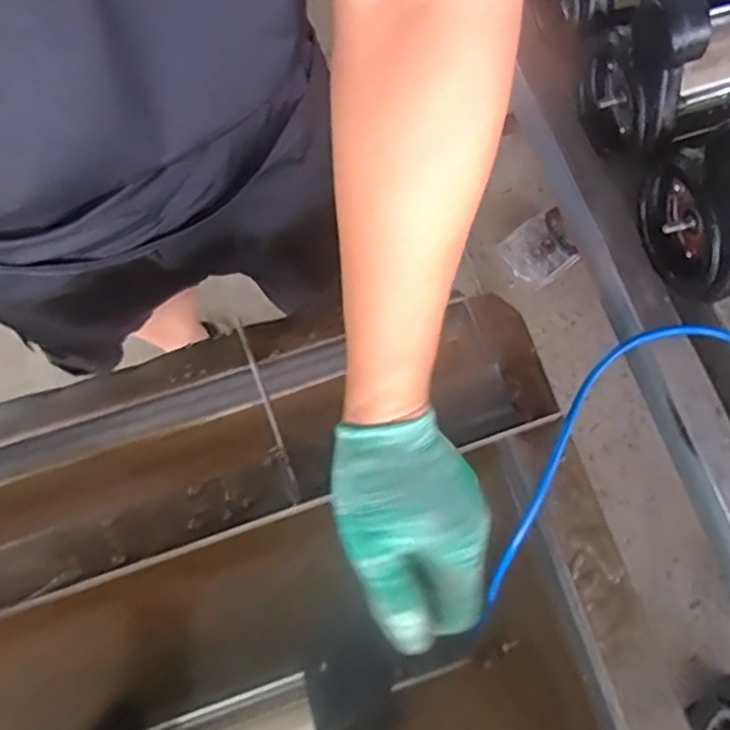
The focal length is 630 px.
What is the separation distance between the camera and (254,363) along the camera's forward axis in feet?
1.68

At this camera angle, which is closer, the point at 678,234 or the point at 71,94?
the point at 71,94

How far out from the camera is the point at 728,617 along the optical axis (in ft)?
3.57

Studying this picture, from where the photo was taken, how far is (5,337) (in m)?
1.53

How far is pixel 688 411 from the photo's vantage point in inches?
18.65

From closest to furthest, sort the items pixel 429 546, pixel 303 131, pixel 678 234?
pixel 429 546 → pixel 678 234 → pixel 303 131

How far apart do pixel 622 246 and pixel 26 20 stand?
44.4cm

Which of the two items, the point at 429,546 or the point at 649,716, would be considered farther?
the point at 649,716

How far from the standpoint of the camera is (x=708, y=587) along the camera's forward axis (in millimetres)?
1120

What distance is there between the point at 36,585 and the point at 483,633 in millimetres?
355

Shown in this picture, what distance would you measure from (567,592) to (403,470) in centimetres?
19.6

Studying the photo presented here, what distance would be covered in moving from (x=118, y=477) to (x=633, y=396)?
3.208ft

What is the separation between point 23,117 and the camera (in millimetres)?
290

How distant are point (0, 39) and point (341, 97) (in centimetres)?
14.3

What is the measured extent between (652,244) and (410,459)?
30.0 cm

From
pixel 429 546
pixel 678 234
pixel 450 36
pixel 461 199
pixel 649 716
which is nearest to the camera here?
pixel 450 36

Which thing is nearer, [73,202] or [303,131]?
[73,202]

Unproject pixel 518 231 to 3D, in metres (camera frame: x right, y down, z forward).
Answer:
(0.353, -0.304, 1.373)

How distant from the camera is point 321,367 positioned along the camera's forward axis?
560 mm

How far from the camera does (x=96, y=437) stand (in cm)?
56.4

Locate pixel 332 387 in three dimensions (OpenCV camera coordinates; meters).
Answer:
(-0.031, 0.022, 0.738)

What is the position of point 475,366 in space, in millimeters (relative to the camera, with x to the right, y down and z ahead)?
(91, 0, 498)

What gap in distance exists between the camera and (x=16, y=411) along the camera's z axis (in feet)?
1.77
